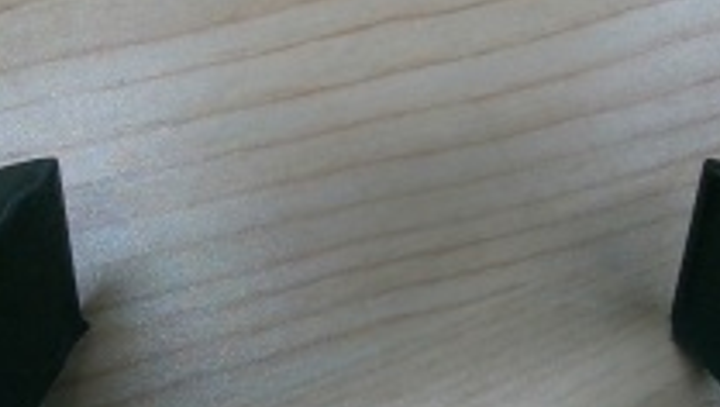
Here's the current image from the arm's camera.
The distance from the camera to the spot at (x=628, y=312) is 10.2cm.
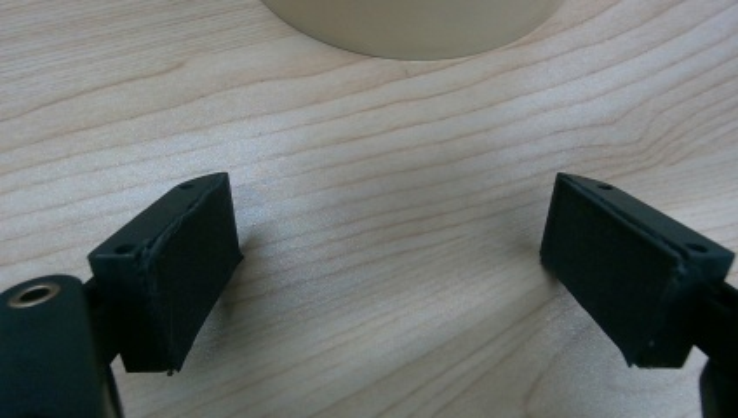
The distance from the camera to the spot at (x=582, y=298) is 7.7cm.
